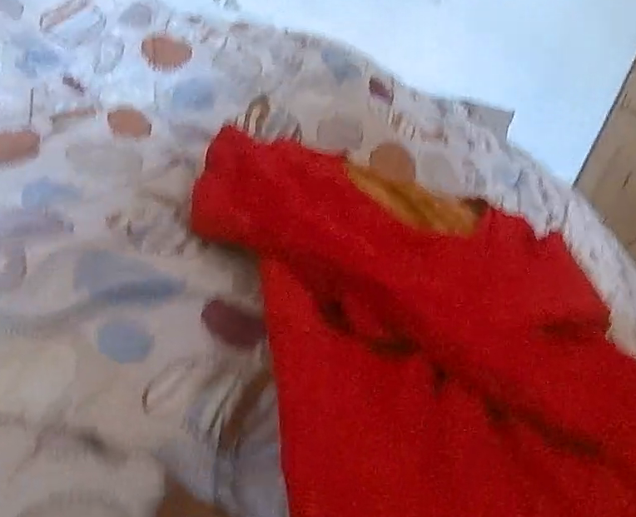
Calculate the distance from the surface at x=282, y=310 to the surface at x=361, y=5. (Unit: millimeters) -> 1329 millimeters.
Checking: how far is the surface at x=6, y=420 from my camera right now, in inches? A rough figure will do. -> 10 inches.
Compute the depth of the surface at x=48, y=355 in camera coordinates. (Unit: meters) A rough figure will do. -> 0.30 meters.
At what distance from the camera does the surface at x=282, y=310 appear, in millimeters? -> 360 millimeters.
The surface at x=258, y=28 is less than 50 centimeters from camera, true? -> No.
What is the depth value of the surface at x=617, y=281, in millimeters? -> 735 millimeters.
